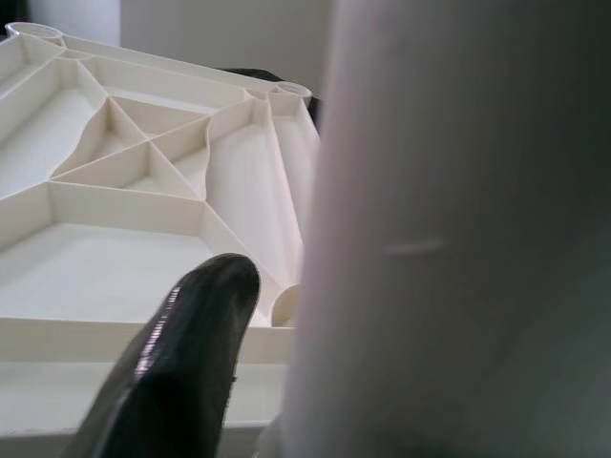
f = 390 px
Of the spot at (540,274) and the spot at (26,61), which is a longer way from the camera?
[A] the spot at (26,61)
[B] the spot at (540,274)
[A] the spot at (26,61)

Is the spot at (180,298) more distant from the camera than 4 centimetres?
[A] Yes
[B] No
[A] Yes

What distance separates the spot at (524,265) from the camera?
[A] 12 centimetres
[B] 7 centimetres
[B] 7 centimetres

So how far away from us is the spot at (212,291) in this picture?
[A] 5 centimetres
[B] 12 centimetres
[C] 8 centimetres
[C] 8 centimetres

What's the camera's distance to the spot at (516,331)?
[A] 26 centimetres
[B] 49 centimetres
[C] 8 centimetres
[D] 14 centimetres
[C] 8 centimetres

